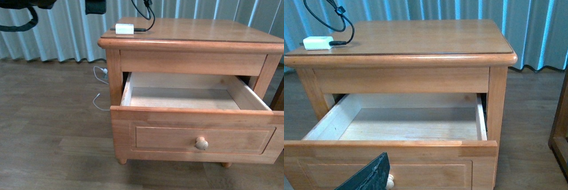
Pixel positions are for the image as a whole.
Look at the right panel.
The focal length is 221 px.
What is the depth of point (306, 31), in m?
1.47
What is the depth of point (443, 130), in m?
0.54
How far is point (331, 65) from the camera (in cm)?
44.3
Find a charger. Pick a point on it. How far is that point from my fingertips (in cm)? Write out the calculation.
Where the fingertips would meet: at (475, 158), depth ≈ 10.0 cm
Charger: at (317, 43), depth ≈ 45.9 cm
Ahead = object depth - fingertip depth = 45.9 - 10.0 = 35.9 cm
Right of the fingertips ≈ -30.4 cm
Down from the fingertips ≈ -16.0 cm
Straight-line distance = sqrt(ahead^2 + right^2 + down^2) = sqrt(35.9^2 + (-30.4)^2 + (-16.0)^2) = 49.7 cm
